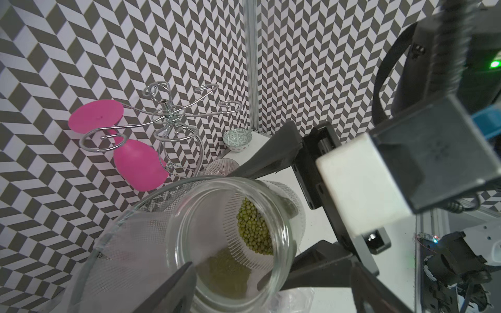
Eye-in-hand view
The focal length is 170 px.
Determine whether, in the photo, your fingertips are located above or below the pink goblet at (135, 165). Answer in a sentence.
In the photo, the fingertips are below the pink goblet at (135, 165).

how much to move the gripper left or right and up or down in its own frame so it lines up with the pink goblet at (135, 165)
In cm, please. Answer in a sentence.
To line the gripper up with the pink goblet at (135, 165) in its own frame, it should move 24.8 centimetres to the left and 6.4 centimetres down.

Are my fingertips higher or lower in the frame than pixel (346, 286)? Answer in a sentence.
In the frame, the fingertips appear higher than pixel (346, 286).

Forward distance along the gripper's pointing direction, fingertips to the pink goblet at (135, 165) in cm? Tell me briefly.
23.8 centimetres.

